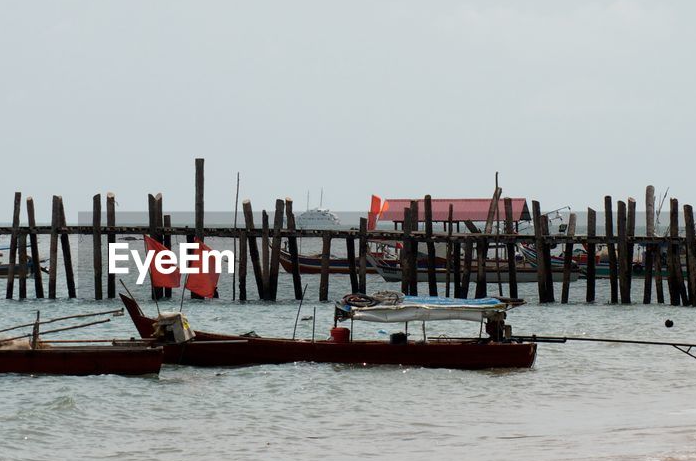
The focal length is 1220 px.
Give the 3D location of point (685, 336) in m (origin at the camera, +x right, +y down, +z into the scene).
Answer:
(8.14, 2.57, 29.97)

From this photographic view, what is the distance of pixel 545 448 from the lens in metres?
14.2

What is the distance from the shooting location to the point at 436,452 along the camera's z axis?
1411 cm

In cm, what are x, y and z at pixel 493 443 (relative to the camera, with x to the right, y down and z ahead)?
(175, 257, 1474)

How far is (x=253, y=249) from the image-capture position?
38975 mm

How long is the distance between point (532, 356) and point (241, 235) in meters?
16.9

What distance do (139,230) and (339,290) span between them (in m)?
17.2

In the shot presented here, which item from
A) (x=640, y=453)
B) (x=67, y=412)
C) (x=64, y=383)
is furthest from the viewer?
(x=64, y=383)

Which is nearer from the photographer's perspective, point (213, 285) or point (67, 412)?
point (67, 412)

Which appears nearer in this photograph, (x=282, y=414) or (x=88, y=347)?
(x=282, y=414)

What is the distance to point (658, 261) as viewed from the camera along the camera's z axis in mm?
40502

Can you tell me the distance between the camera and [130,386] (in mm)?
20144

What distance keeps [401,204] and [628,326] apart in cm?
3148

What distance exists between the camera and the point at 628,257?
38.4 metres

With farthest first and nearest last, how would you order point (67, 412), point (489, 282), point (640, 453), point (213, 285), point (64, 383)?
point (489, 282), point (213, 285), point (64, 383), point (67, 412), point (640, 453)

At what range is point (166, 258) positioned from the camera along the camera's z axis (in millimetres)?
24914

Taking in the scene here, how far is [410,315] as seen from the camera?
21.7 m

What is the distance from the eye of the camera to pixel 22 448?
14.3 m

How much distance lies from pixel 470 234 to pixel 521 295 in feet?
41.1

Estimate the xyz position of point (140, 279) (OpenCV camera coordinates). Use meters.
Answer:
(-9.41, 2.22, 54.72)

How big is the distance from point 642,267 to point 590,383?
37524mm

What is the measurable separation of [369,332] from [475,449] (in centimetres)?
1196

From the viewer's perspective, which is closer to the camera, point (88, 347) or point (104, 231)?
point (88, 347)
